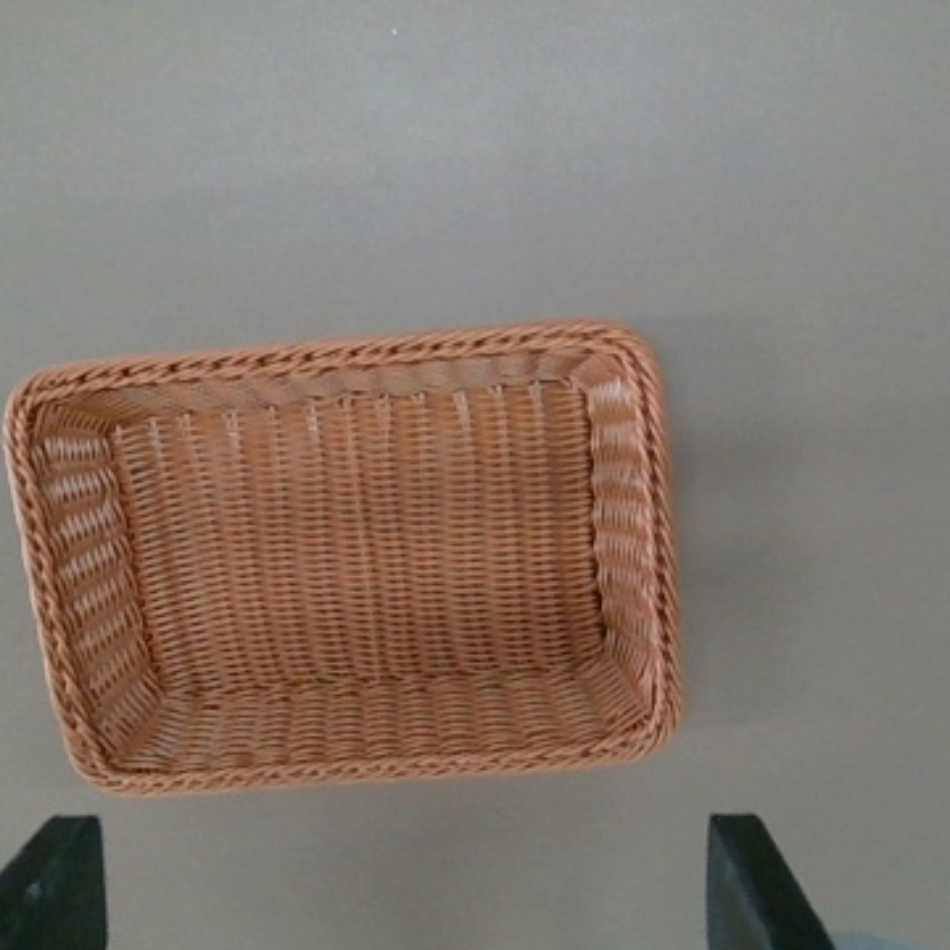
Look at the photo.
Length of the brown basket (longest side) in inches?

13.3 inches

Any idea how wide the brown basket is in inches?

9.3 inches

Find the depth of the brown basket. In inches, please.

23.5 inches

